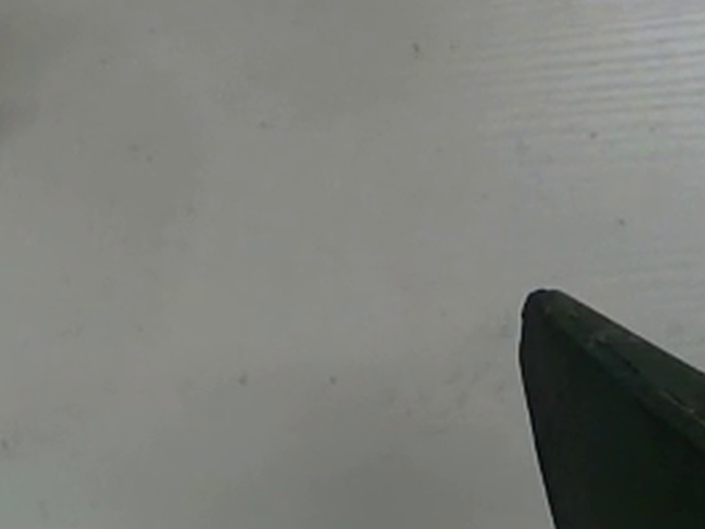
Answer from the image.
[request] What is the Euclidean distance between the point at (254,89) and the point at (389,94) in cm? Tell me briefly.
[reply] 4.9 cm
[request] What is the Euclidean distance between the point at (352,46) and the point at (528,490) in cm? Tell me briefly.
[reply] 15.8 cm
[request] What is the Euclidean distance between the point at (554,349) and the point at (315,495) in cm? Tell me briefly.
[reply] 24.8 cm
[request] Is it more than 60 cm from the camera to the point at (315,495)? Answer yes or no.
[reply] no
[request] For this image, is the point at (254,89) less than 70 cm away from the camera? Answer yes or no.
[reply] yes
[request] distance camera the point at (528,490)
Answer in cm. Tell me briefly.
[reply] Depth: 35.2 cm.
[request] From this vantage point, how far off is the point at (352,46) in cm? Answer in a sentence.
[reply] The point at (352,46) sits about 35.8 cm away.
[request] Which of the two, the point at (509,389) or the point at (554,349), is further from the camera? Tell me briefly.
[reply] Farther: the point at (509,389)
